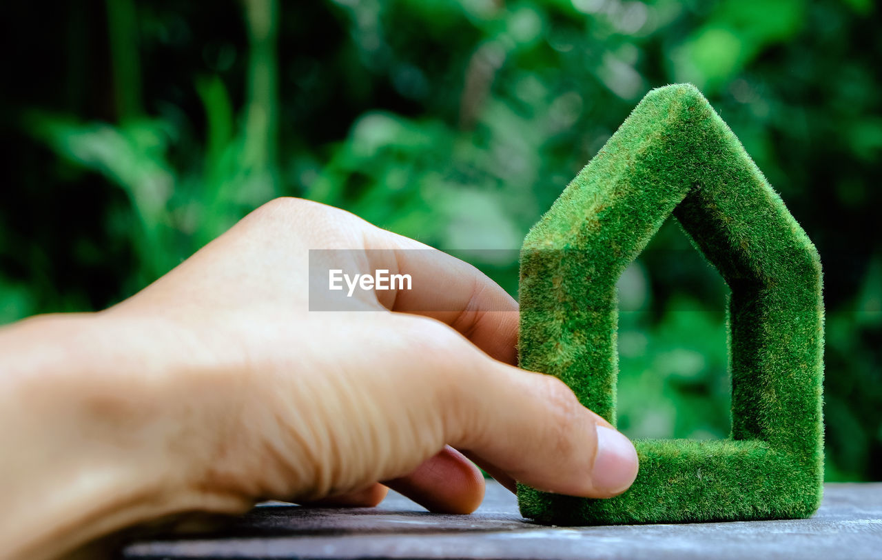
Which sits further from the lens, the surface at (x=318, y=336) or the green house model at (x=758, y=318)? The green house model at (x=758, y=318)
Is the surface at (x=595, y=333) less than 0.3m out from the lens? Yes
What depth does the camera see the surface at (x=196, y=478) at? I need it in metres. 0.182m
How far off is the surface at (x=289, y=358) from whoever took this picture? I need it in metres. 0.190m
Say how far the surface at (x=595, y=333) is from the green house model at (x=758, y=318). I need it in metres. 0.051m
